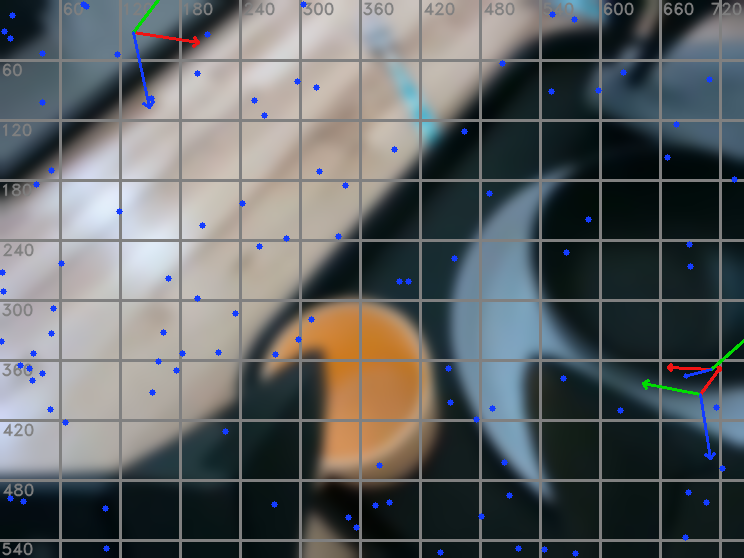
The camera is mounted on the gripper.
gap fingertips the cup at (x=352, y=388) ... 23.8 cm.
